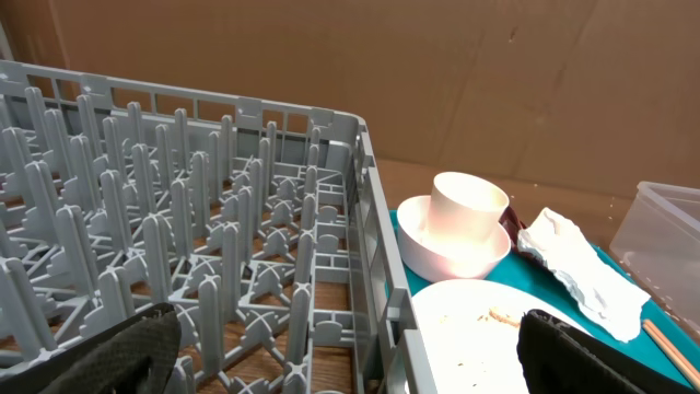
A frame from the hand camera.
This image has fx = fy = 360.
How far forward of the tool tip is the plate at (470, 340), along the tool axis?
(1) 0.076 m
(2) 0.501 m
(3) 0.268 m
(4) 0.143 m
4
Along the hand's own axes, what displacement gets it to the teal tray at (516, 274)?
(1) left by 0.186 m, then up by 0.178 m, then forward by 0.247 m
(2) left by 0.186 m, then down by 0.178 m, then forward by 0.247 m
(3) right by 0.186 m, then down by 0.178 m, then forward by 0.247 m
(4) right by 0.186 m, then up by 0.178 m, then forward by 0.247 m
3
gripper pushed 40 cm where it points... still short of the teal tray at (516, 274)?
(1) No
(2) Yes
1
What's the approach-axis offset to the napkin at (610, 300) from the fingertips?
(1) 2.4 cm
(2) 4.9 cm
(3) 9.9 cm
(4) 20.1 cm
4
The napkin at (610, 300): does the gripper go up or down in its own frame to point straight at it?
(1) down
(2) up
1
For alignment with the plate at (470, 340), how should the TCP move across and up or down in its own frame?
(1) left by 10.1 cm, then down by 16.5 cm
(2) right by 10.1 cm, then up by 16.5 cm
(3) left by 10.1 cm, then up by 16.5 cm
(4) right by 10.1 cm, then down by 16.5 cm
4
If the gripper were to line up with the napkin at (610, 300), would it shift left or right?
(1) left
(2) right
2
